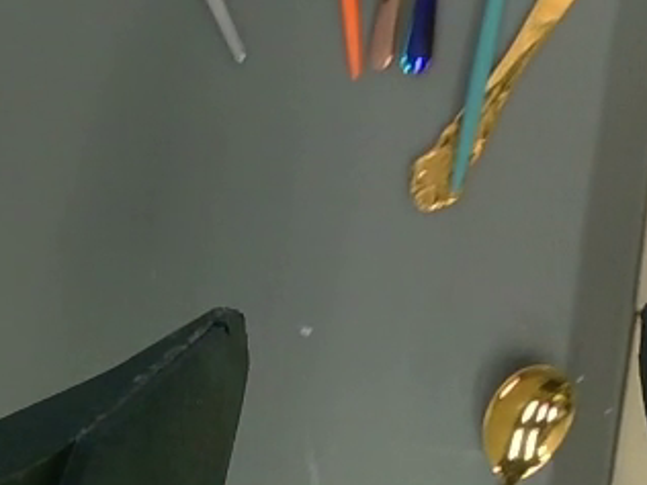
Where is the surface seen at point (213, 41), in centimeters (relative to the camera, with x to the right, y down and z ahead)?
(-4.7, -8.7, 35.4)

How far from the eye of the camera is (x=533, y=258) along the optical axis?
1.198 feet

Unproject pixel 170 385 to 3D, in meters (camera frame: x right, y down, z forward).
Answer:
(-0.020, 0.019, 0.113)

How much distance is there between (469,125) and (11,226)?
19.8 cm

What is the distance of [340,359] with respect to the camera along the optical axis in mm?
355

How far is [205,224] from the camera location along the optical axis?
0.351 metres

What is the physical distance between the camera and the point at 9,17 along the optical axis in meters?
0.346

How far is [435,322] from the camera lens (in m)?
0.360

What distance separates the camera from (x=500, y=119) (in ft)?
1.200

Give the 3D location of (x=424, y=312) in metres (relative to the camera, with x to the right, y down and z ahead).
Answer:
(0.046, 0.031, 0.359)

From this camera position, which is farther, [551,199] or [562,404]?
[551,199]

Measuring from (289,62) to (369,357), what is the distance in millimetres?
135

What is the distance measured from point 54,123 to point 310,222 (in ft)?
0.370

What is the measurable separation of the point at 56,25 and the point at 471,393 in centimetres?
23.9

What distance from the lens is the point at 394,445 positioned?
0.356 m

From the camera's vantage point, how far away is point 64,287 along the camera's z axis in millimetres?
345

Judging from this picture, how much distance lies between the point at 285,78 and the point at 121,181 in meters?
0.082

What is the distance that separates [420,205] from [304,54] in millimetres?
85

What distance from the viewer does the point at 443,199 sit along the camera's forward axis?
35.9 centimetres

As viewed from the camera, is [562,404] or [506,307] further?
[506,307]

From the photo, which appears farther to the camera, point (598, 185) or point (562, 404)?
point (598, 185)
